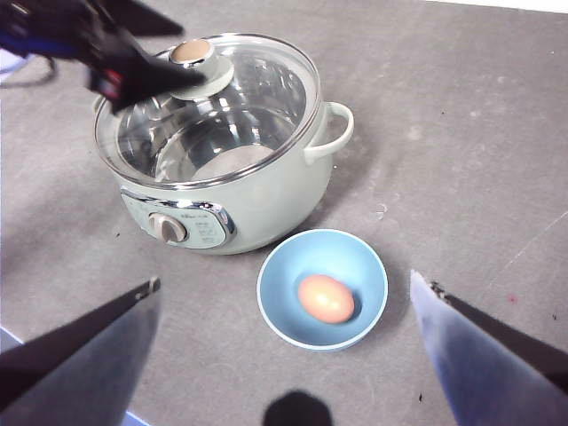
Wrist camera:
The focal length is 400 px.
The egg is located 253 millimetres from the end effector's fingertips.
